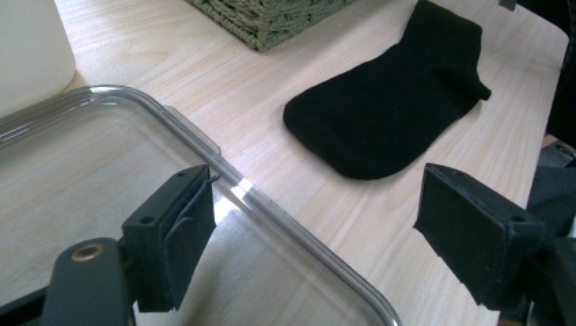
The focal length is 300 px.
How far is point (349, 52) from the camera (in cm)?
23.6
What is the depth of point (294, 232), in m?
0.14
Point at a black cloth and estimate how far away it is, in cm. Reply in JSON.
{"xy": [371, 117], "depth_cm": 19.4}
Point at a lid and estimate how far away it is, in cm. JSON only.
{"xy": [94, 146], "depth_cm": 14.2}
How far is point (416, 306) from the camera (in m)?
0.14
